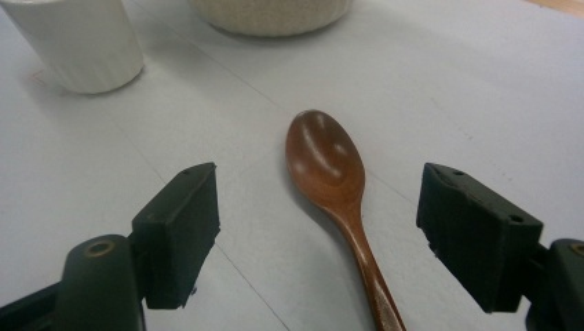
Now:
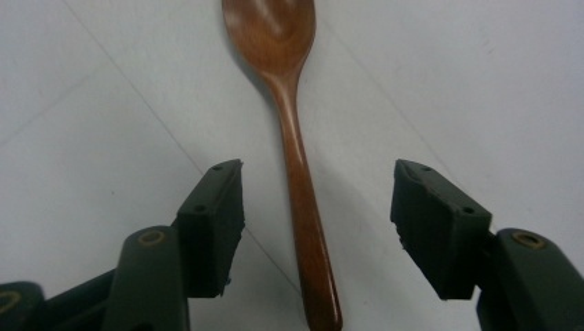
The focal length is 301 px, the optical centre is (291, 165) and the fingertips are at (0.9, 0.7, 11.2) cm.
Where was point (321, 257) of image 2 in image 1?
out of view
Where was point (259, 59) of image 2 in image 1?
[322, 199]
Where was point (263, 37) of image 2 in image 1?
[321, 183]
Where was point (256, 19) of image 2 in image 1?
[314, 170]
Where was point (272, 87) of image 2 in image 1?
[335, 221]
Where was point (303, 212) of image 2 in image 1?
out of view
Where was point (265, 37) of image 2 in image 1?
[322, 183]
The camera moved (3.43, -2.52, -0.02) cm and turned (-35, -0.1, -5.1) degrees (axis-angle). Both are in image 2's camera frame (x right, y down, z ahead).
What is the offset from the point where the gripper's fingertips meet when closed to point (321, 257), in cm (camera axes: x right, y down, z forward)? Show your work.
In image 1: out of view, so can't triangulate
Depth ≈ 13.9 cm
Right of the camera = (x - centre x) * depth / focal length = (321 - 291) * 13.9 / 301 = 1.4 cm
Down from the camera = (y - centre y) * depth / focal length = (257 - 165) * 13.9 / 301 = 4.2 cm
Offset = (right, down, depth) - fingertips = (1.4, 4.2, 13.9) - (0.9, 0.7, 11.2) = (0.5, 3.5, 2.7) cm
Between the fingers? no
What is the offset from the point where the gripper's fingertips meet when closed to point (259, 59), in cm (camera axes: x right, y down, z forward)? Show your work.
In image 1: (322, 199)
Lens distortion: small
With the camera's turn undone = (322, 199) rotated by (35, 0.1, 5.1) degrees = (332, 5)
Disparity in x = 332 - 259 = 73 px
Pixels from centre = 332 - 291 = 41 px
Depth = (focal length * move right - pixels from centre * move ahead) / disparity = (301 * 3.43 - 41 * (-0.02)) / 73 = (1032.43 - (-0.82)) / 73 = 1033.25 / 73 = 14.2 cm
Right of the camera = (x - centre x) * depth / focal length = (259 - 291) * 14.2 / 301 = -1.5 cm
Down from the camera = (y - centre y) * depth / focal length = (59 - 165) * 14.2 / 301 = -5.0 cm
Offset = (right, down, depth) - fingertips = (-1.5, -5.0, 14.2) - (0.9, 0.7, 11.2) = (-2.4, -5.7, 3.0) cm
Between the fingers? no
